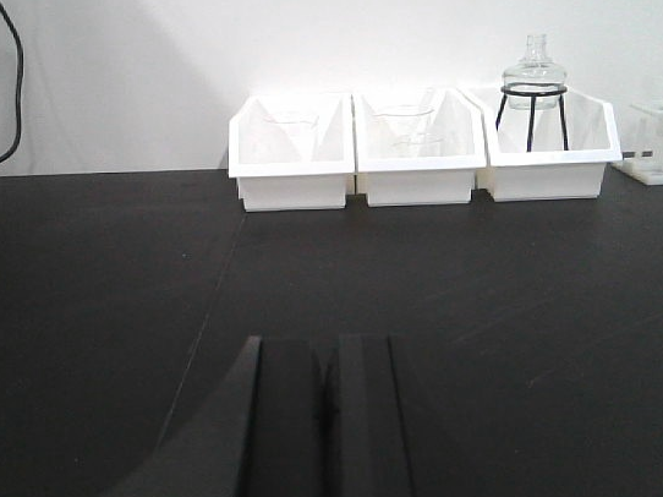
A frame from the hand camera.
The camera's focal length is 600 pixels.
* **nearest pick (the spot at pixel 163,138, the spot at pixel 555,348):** the spot at pixel 555,348
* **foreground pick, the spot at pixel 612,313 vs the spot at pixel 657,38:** the spot at pixel 612,313
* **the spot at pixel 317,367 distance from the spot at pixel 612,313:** 451 millimeters
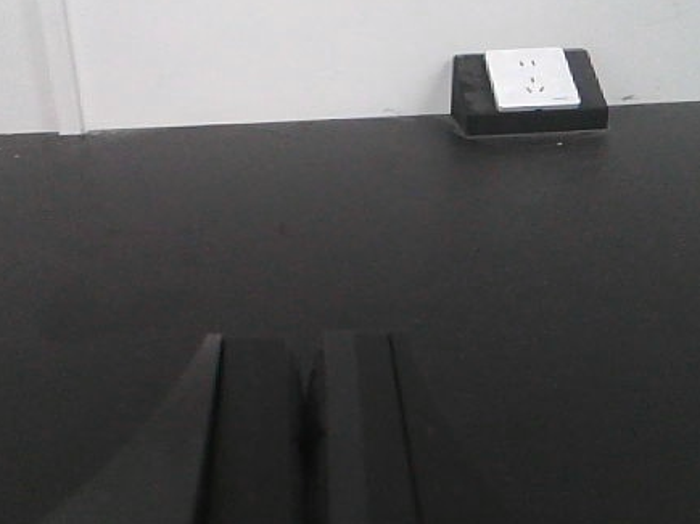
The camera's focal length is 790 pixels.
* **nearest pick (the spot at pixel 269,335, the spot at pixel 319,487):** the spot at pixel 319,487
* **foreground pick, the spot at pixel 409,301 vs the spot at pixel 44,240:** the spot at pixel 409,301
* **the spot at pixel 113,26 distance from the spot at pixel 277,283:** 421 millimeters
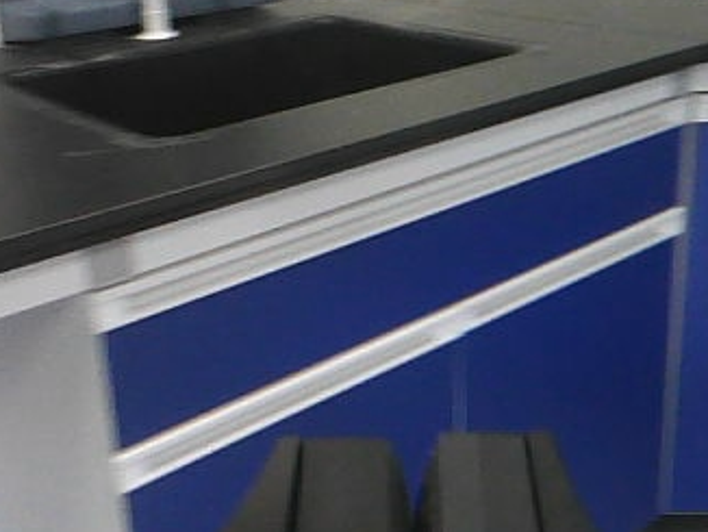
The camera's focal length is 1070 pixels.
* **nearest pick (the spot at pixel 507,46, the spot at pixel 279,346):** the spot at pixel 279,346
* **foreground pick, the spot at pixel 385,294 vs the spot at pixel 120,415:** the spot at pixel 120,415
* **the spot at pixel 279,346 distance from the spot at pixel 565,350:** 429 millimeters
